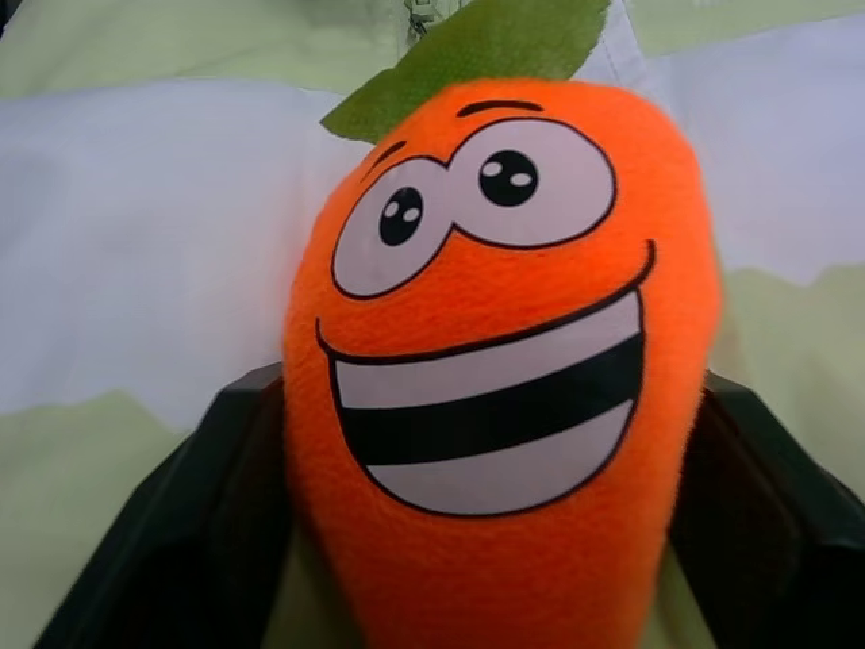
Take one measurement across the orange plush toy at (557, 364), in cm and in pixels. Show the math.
Physical span ~ 5.7 cm
Edges: (287, 364), (704, 364)
Span in the image = 704 - 287 = 417 px
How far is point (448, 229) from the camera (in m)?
0.077
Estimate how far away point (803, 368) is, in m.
0.096
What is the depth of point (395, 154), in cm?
8.3
